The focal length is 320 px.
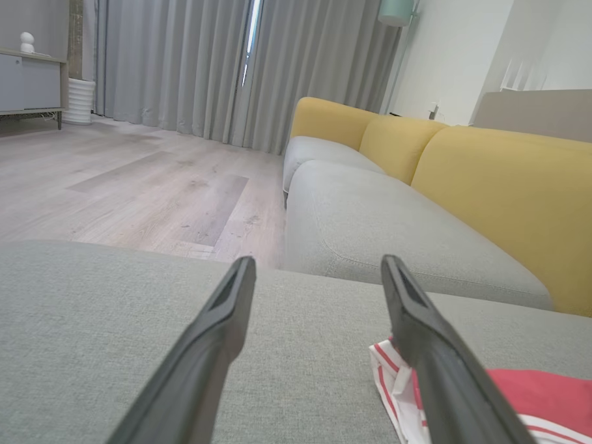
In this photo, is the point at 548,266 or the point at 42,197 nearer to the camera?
the point at 548,266

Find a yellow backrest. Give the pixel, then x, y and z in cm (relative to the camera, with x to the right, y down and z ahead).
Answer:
[549,200], at (65.7, -5.8, 77.6)

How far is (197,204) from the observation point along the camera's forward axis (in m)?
1.642

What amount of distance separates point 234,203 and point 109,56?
104.66 inches

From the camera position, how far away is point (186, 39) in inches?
129.17

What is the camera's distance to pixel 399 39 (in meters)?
3.320

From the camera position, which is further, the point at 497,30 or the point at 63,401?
the point at 497,30

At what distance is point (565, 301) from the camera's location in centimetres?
66.7

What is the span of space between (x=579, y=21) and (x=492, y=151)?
1.063 meters

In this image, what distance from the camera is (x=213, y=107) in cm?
350.0

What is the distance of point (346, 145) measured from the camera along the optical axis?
276.0cm

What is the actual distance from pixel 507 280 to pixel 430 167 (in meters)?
0.953

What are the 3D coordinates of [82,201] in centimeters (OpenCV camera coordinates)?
(-89.2, -8.5, 137.3)

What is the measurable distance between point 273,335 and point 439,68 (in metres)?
2.571

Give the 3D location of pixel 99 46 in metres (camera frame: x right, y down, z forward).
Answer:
(-1.928, -1.729, 3.266)

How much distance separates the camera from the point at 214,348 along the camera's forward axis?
7.1 centimetres

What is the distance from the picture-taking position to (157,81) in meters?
3.411

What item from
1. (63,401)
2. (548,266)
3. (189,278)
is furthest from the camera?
(548,266)
